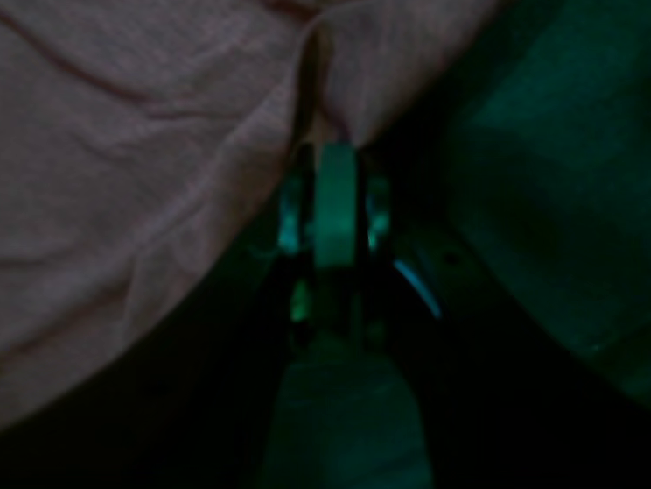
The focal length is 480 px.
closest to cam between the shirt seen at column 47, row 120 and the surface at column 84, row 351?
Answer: shirt seen at column 47, row 120
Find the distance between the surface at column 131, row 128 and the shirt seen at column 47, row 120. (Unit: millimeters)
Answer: 40
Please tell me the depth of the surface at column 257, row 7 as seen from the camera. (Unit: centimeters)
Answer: 14.9
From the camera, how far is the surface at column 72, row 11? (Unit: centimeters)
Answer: 17.0
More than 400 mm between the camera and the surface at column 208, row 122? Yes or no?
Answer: no
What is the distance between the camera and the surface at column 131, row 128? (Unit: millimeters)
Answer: 184
